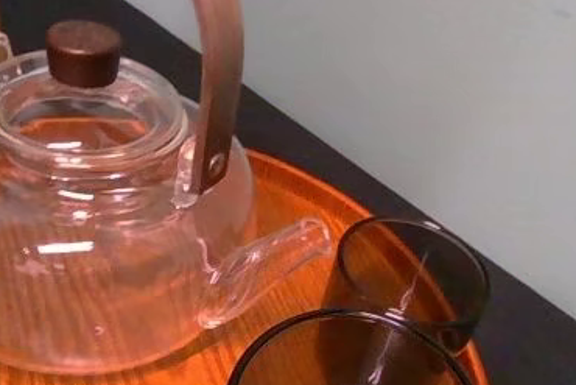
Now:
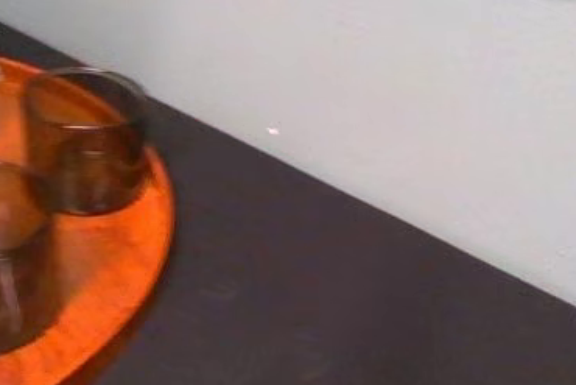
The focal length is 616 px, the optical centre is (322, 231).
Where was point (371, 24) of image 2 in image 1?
out of view
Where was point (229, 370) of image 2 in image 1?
out of view
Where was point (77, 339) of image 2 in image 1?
out of view
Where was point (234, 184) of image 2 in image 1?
[546, 369]
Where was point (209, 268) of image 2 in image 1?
out of view
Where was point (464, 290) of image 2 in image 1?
out of view
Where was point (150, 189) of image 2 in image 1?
hidden
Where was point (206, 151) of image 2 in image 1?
[504, 310]
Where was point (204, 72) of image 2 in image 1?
[511, 206]
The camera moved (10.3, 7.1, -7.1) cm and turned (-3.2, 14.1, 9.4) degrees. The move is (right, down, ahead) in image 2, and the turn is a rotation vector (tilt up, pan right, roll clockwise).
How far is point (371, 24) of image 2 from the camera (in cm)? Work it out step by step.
Same point in image 1: out of view, so can't triangulate
Estimated depth: about 37.8 cm
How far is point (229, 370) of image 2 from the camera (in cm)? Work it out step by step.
Same point in image 1: out of view, so can't triangulate
Estimated depth: about 29.1 cm
